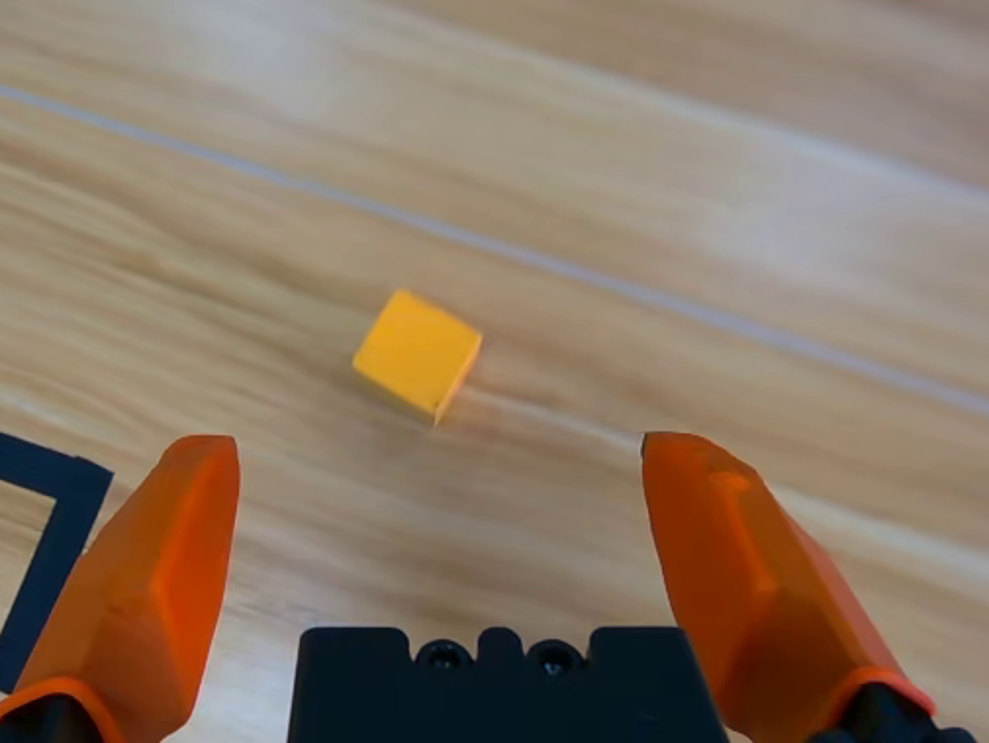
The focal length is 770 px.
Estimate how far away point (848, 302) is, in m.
0.349
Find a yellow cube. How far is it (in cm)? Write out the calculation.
Location: (418, 353)
Edge pixels: (372, 326), (463, 381)
Apparent size = sqrt((463 - 372)**2 + (381 - 326)**2) = 106 px
True size ~ 4.2 cm
Depth = focal length * true size / apparent size = 770 * 4.2 / 106 = 30.5 cm
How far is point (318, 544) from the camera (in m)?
0.332
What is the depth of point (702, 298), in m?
0.350
